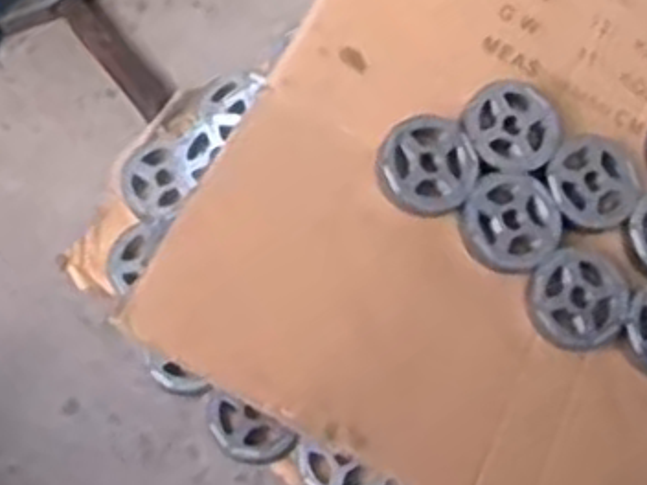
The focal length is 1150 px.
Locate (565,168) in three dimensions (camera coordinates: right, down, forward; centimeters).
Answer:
(19.6, -6.0, 91.7)

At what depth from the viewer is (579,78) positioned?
961 millimetres

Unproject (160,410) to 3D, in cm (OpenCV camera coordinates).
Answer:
(-13.3, 13.7, 96.5)

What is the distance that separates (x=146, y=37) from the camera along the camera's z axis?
109.2cm

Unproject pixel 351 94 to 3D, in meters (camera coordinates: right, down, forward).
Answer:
(0.023, -0.120, 0.919)

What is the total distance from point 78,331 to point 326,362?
25.2cm

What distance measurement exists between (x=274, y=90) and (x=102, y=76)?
23.7cm

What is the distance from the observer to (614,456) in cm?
88.6

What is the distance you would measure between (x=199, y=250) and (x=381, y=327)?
0.482 feet

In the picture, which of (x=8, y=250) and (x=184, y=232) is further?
(x=8, y=250)

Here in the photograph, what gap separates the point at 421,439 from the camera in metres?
0.847

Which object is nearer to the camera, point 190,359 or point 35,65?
point 190,359

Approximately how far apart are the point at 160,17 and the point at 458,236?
1.298ft

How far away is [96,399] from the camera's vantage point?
0.975 m

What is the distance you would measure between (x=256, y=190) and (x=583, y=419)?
30.8cm

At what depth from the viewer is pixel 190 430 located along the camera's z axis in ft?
3.138

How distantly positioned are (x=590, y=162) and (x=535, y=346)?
0.160 meters

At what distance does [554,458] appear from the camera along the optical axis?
0.879m

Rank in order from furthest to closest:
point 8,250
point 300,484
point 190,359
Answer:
1. point 8,250
2. point 300,484
3. point 190,359

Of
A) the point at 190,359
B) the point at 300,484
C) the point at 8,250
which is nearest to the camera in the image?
the point at 190,359

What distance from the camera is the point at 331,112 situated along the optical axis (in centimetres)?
91.1

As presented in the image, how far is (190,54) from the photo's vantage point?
3.569 ft
